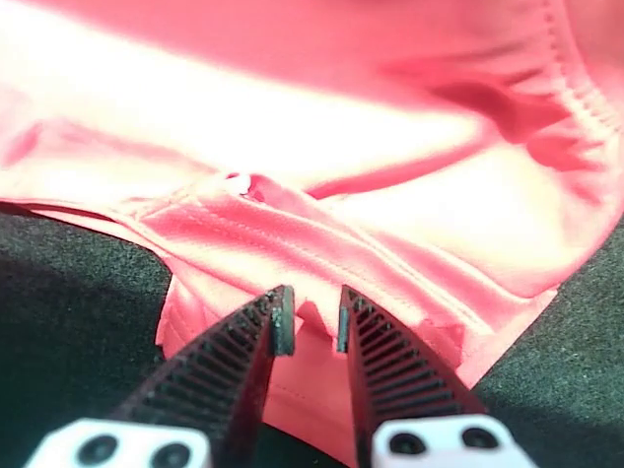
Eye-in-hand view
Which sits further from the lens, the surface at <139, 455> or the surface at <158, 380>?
My answer is the surface at <158, 380>.
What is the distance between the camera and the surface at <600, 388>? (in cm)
Around 18.5 cm.
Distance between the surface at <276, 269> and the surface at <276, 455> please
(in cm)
It's about 8.8 cm.
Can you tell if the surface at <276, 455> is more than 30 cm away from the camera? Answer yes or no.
No
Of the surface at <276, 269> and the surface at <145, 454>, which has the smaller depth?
The surface at <145, 454> is the nearer one.
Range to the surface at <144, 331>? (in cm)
Estimated at 17.8 cm.
